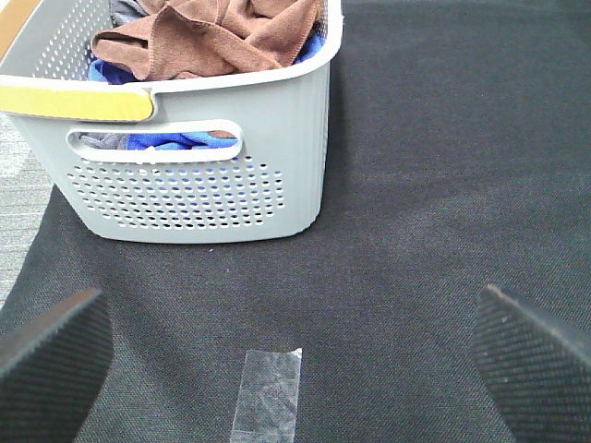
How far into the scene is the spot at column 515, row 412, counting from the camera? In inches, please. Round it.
4in.

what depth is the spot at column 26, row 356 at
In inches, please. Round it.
3in.

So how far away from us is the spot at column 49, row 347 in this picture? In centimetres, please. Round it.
9cm.

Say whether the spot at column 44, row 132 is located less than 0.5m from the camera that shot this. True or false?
True.

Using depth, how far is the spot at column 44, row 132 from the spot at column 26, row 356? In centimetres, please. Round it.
27cm.

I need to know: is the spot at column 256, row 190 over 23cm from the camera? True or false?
True.

